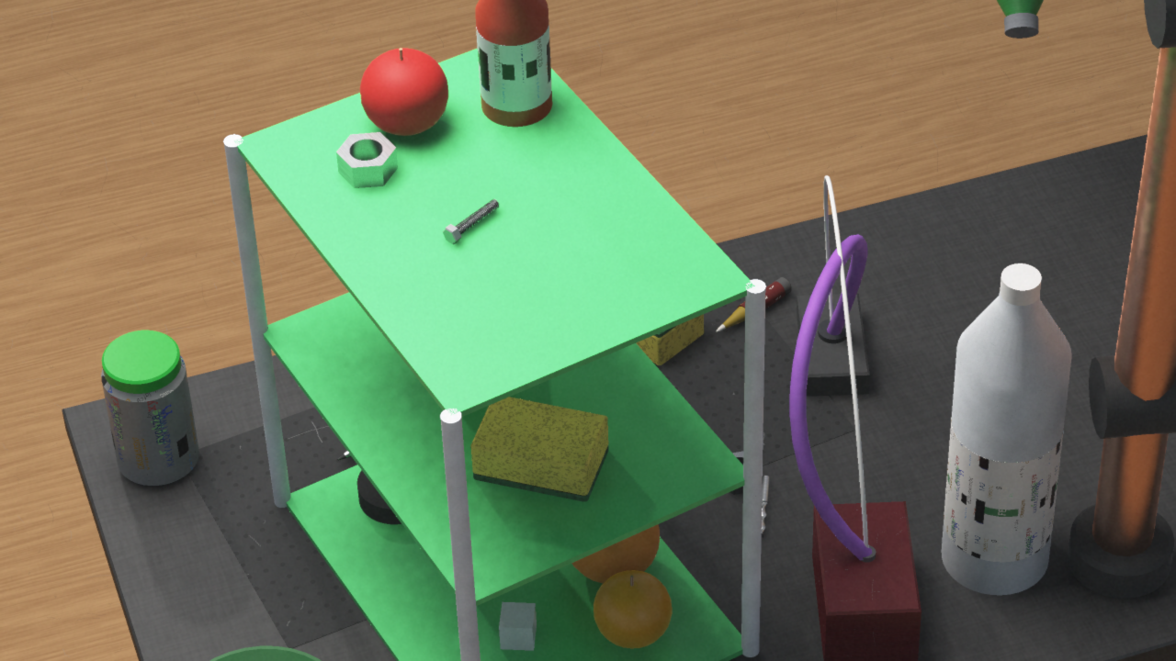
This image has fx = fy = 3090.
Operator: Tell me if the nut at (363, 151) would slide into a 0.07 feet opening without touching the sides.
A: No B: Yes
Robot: A: No
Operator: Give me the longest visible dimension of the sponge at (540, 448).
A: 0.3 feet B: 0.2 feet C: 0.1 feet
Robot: A: 0.3 feet
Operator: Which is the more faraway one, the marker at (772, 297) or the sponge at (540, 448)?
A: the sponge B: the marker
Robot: B: the marker
